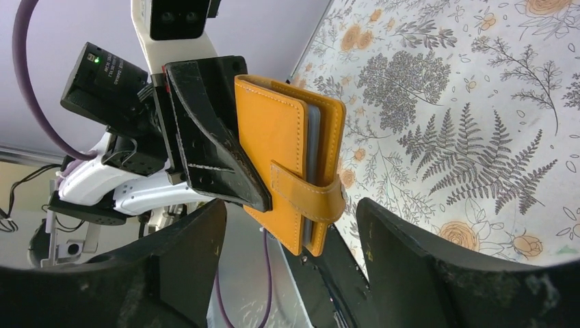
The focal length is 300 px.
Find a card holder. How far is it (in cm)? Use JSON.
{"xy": [272, 102], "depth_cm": 15.9}
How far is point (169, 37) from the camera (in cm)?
22.2
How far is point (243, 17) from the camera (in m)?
0.630
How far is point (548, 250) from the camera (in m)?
0.222
